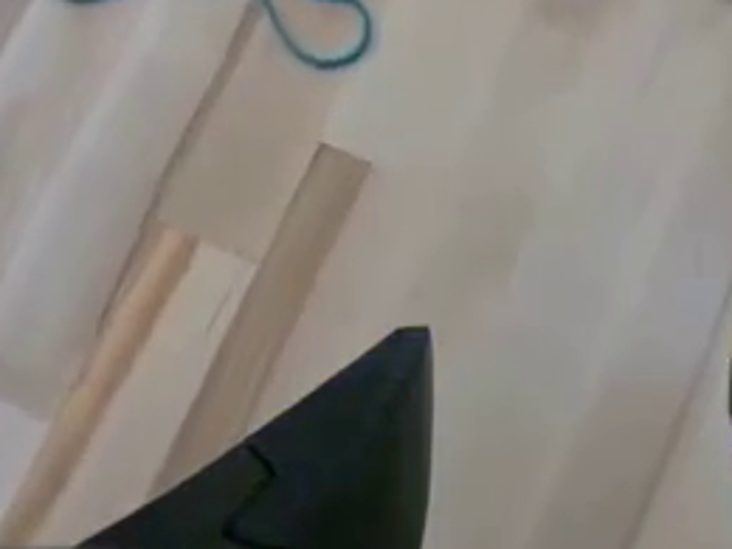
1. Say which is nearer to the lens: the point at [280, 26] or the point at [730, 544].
The point at [730, 544]
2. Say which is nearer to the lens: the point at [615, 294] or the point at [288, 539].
The point at [288, 539]
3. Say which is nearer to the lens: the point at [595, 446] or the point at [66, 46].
The point at [595, 446]
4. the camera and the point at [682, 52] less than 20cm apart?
No
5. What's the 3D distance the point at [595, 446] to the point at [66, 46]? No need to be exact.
Approx. 26cm
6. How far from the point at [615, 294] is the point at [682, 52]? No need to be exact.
Approx. 10cm
